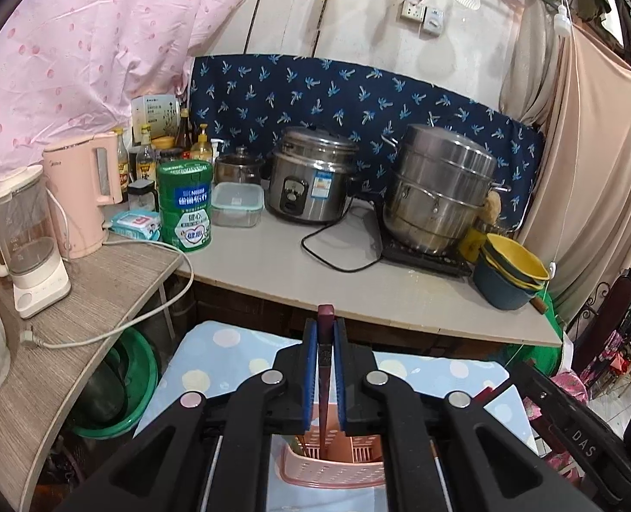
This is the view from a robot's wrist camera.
Prompt: Distance, the pink slotted utensil basket near (331, 468) to the blue dotted cloth near (221, 360)? Tell me briefly.
Response: Estimated: 26.9 cm.

Prompt: What distance separates the pink slotted utensil basket near (331, 468) from the camera? Tell me briefly.
Response: That's 18.8 cm.

Prompt: What margin of depth does the grey counter near (282, 261) have over the blue dotted cloth near (221, 360)? Tell me briefly.
Response: That's about 20.4 cm.

Prompt: From where the camera sits, does point (213, 295) lie nearer than point (118, 282)? Return a boolean.
Response: False

Prompt: Point (193, 52) is further than point (207, 191) by how much? Tell me briefly.
Response: Approximately 19.8 cm.

Prompt: Please compute the straight-line distance between the grey counter near (282, 261) and point (193, 52). Tell me briefly.
Response: It comes to 90.6 cm.

Prompt: Guess how far point (252, 188) is from the lens. Tell me briefly.
Response: The depth is 76.7 cm.

